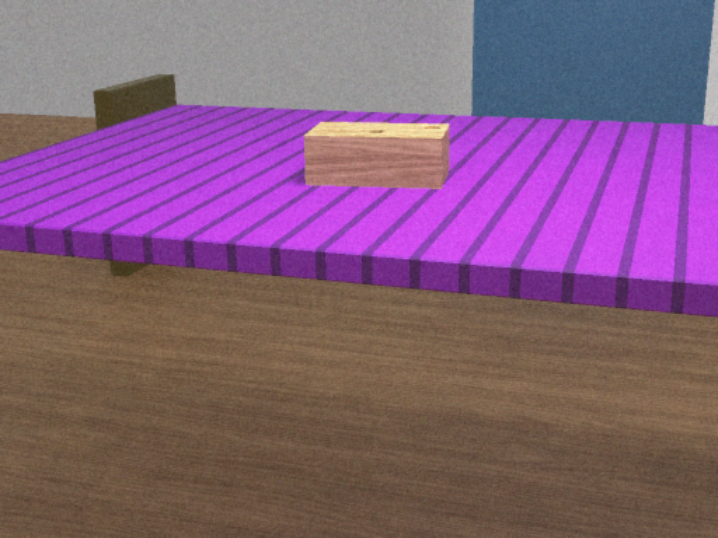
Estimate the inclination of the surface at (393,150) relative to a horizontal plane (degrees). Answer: 90°
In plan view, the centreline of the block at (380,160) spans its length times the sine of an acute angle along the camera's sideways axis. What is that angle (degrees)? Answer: 79°
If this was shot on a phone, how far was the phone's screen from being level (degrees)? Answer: 72°
